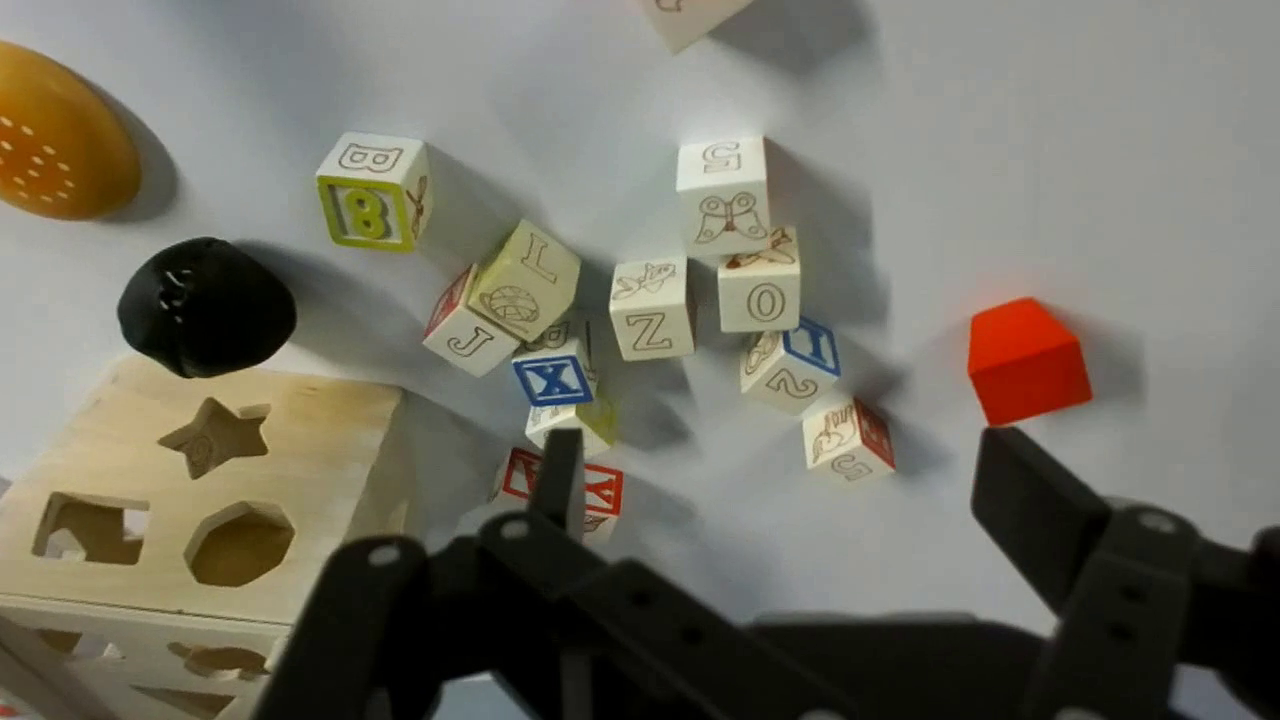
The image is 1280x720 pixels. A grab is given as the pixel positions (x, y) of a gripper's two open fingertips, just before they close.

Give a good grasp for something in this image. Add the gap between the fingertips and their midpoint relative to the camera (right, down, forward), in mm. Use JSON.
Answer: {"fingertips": [[783, 438], [911, 421]], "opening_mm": 62, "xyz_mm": [99, 32, 363]}

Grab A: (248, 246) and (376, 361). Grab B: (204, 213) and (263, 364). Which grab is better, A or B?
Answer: B

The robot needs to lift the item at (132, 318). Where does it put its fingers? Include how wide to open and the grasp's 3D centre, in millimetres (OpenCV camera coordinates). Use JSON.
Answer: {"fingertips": [[103, 265], [296, 284]], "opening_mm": 79, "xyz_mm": [-182, -37, 301]}

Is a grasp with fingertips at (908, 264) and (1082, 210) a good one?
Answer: No

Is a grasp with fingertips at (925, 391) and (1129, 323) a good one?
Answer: Yes

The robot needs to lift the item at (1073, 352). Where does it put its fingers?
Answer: [[935, 359], [1091, 313]]

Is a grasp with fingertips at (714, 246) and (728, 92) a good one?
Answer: No

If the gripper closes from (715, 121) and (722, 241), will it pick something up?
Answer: No

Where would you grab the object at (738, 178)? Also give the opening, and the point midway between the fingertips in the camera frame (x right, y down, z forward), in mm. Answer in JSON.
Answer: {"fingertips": [[655, 193], [797, 175]], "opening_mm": 52, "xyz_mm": [29, -67, 271]}

